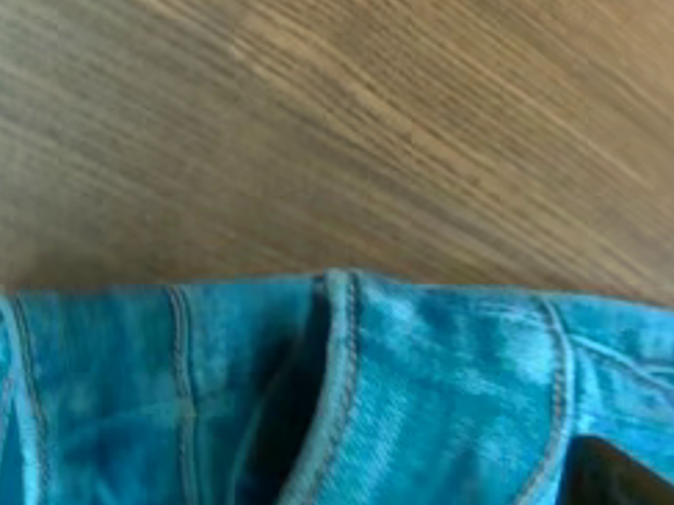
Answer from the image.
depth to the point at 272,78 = 0.218 metres
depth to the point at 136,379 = 0.196 metres
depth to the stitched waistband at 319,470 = 0.218 metres
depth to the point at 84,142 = 0.198 metres
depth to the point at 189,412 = 0.203 metres
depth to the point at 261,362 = 0.213 metres
